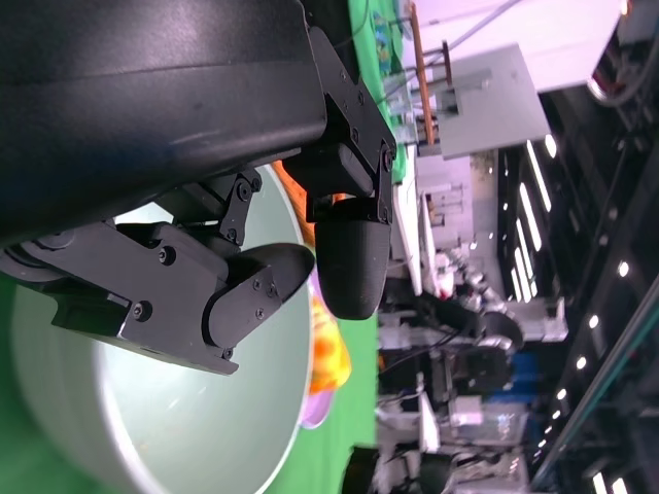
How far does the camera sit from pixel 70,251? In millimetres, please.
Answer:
I'd estimate 67 millimetres.
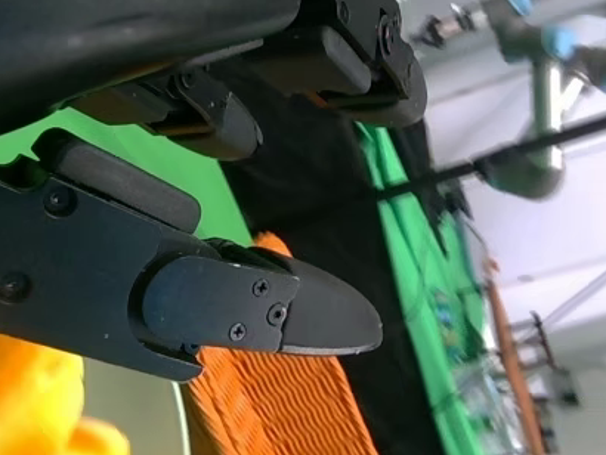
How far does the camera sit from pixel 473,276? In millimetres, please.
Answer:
I'd estimate 1586 millimetres.
